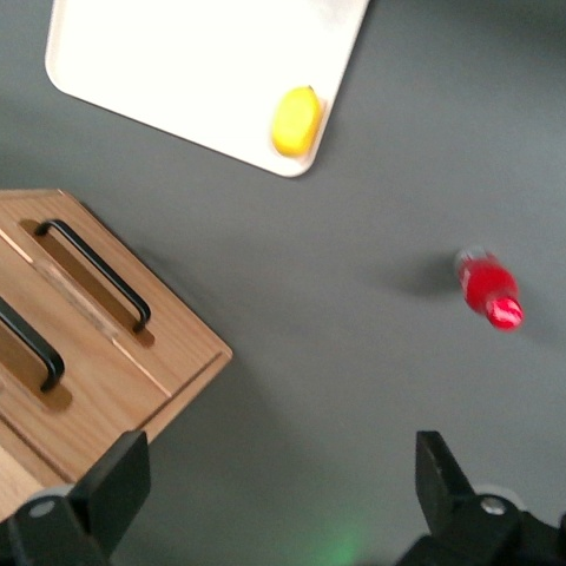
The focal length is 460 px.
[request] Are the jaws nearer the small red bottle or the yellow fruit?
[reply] the small red bottle
